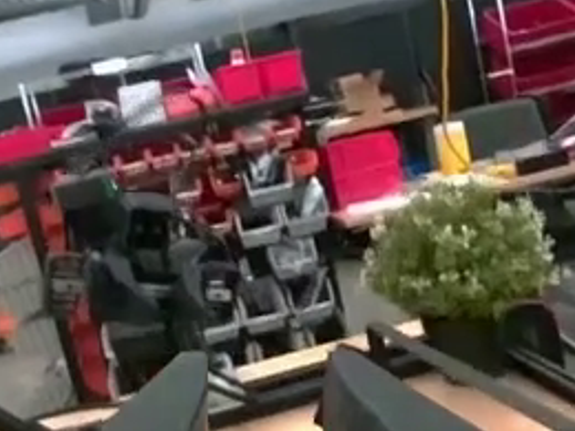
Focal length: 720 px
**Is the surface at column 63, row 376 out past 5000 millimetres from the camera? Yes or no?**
No

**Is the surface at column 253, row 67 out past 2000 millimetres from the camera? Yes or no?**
Yes

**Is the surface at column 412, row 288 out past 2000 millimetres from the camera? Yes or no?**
No

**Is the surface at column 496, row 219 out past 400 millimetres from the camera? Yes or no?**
Yes

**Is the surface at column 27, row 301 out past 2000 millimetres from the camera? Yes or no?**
Yes

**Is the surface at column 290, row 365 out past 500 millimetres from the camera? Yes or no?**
Yes

